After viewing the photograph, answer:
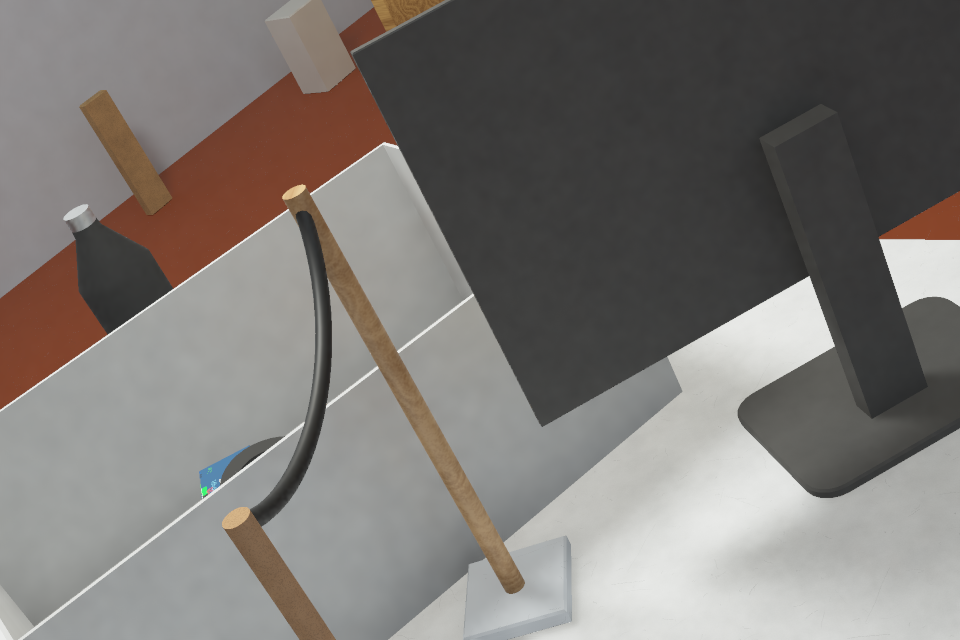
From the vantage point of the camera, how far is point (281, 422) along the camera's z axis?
5.186 ft

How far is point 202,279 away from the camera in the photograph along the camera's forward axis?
4.894 feet

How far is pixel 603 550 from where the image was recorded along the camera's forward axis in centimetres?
121.1

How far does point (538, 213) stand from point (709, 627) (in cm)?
34.2

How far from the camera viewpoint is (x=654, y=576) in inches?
45.63

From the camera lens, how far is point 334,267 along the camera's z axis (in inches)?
40.48

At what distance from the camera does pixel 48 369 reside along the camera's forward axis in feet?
11.917

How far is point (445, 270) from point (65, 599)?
55.0 centimetres

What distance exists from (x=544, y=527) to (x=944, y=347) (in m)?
0.381

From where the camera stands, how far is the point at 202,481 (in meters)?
1.422

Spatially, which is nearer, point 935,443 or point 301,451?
point 301,451

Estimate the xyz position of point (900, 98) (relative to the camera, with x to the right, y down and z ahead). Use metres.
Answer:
(0.327, -0.172, 1.106)

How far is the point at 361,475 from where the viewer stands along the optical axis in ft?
3.871

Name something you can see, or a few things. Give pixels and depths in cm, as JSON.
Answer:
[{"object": "monitor", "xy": [694, 195], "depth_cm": 108.8}]

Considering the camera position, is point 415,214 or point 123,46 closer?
point 415,214

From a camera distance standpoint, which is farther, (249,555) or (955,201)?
(955,201)

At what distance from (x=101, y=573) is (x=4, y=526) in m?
0.121

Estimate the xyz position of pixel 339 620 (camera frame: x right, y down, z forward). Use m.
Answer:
(-0.119, 0.254, 1.202)
